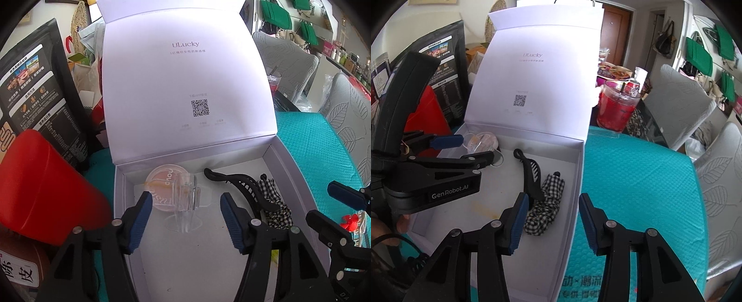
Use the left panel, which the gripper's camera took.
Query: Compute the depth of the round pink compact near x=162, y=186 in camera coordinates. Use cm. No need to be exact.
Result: Somewhere near 15 cm.
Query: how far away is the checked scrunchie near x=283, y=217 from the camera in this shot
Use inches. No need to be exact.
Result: 5 in or so.
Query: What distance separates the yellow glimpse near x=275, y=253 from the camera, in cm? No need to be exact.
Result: About 11 cm from the camera.
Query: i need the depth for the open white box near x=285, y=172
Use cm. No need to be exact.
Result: Roughly 16 cm.
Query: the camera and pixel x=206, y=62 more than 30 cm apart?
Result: nope
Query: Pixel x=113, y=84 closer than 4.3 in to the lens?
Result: nope
